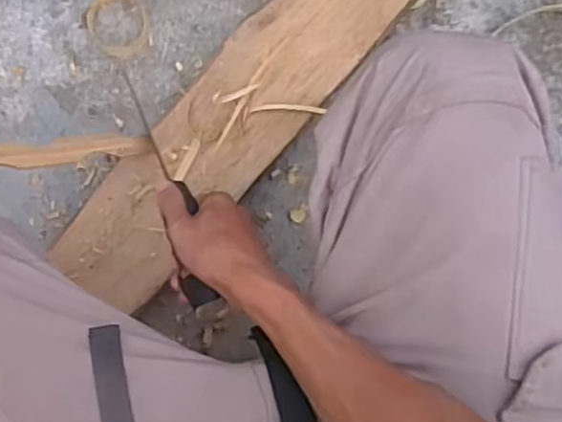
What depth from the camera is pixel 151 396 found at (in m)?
0.459

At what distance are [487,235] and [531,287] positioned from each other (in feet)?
0.128

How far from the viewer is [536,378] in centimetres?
42.9

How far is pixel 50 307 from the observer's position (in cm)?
47.2

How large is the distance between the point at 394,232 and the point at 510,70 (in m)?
0.129

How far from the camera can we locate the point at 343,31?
675 millimetres

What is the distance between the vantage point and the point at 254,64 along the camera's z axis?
66.7 cm

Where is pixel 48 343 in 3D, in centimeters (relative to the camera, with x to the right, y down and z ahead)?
(-17.6, 10.0, 45.9)

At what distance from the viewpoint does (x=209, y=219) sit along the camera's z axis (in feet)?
1.716

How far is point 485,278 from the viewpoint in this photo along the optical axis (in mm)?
431

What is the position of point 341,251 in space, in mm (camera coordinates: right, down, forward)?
(37, 27, 475)

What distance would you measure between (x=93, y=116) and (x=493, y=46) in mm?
427

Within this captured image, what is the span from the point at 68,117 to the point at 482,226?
47.0 cm

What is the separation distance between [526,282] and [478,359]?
0.178ft

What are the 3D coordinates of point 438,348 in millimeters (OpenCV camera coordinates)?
(91, 84, 435)

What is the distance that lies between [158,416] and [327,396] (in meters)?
0.125

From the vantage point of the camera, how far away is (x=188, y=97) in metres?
0.660

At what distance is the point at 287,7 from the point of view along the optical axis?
67.5cm
